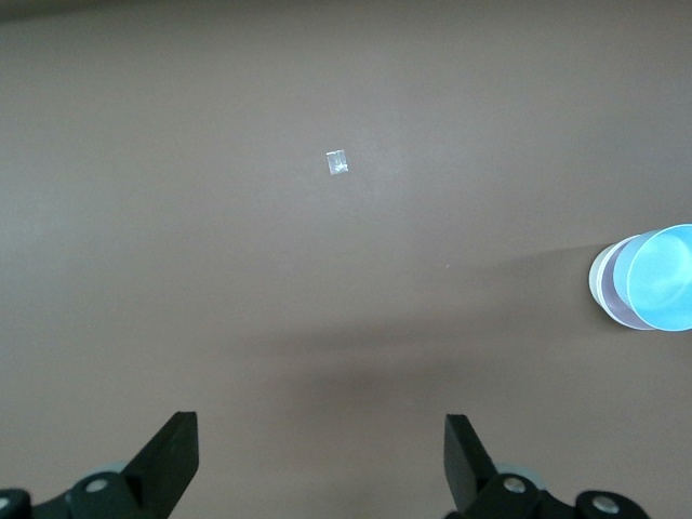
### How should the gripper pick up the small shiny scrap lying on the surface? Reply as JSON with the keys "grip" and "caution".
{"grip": "close the fingertips gently on its opposite edges", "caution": "it looks thin and light, so it may slip or slide away"}

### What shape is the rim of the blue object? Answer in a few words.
Round, like a circle.

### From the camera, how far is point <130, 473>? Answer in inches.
4.5 in.

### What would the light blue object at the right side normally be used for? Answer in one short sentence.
It looks like a cup, which is normally used for holding drinks.

